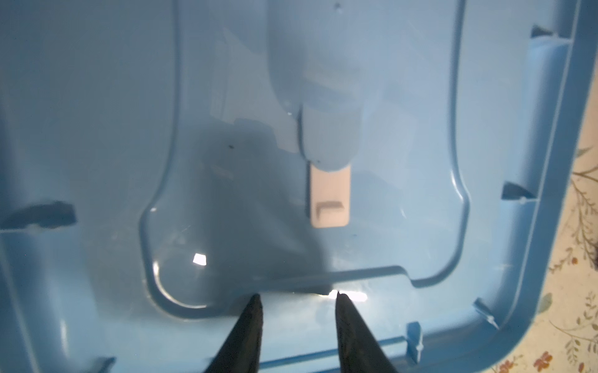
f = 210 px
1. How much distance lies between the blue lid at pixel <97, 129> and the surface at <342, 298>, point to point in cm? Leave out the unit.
11.2
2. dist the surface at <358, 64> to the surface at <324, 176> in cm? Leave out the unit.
4.6
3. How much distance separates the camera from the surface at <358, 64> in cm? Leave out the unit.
8.7
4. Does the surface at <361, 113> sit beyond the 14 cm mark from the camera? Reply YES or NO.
NO
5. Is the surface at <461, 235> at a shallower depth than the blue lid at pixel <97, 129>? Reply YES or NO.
NO
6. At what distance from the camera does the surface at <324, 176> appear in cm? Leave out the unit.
9.3
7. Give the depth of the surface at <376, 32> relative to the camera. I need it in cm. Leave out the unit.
8.5
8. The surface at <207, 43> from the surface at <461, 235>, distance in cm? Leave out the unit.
15.1
